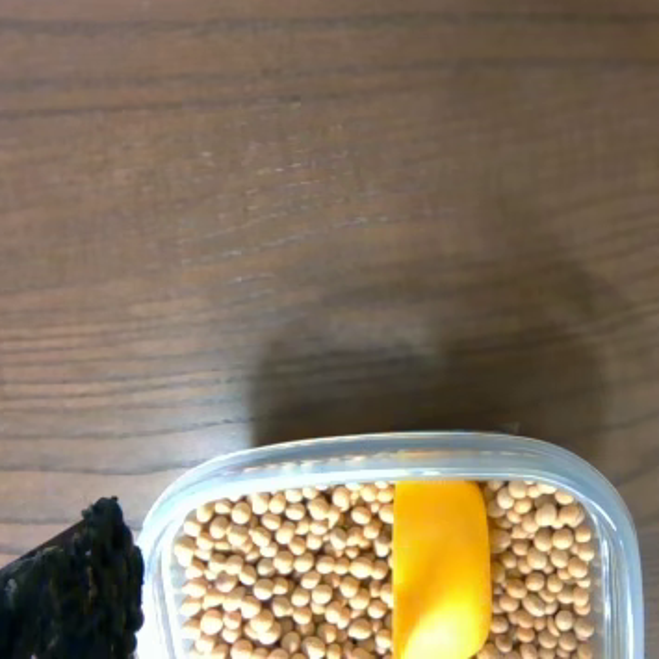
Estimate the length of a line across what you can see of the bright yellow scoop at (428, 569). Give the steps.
Actual span ≈ 3.0 cm
Edges: (394, 569), (489, 569)
Apparent span = 489 - 394 = 95 px
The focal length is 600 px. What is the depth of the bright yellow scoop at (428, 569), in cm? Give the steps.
Distance = focal length · actual span / apparent span = 600 · 3.0 / 95 = 18.9 cm
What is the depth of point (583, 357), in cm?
24.6
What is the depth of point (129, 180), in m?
0.239
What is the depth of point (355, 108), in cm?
23.3
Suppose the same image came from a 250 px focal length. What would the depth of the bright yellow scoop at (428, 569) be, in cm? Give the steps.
Distance = focal length · actual span / apparent span = 250 · 3.0 / 95 = 7.9 cm
